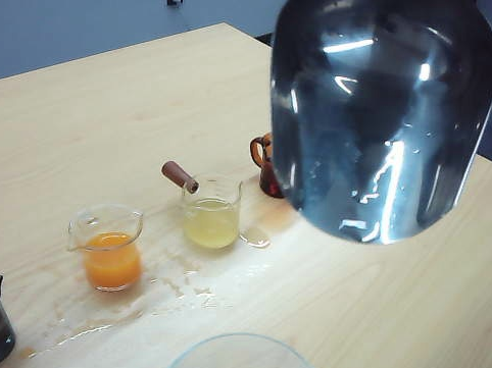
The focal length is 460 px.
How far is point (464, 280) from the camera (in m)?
0.516
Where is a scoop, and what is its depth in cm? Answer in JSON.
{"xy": [382, 84], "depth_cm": 25.6}
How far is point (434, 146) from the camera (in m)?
0.247
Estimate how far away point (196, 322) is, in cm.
42.7
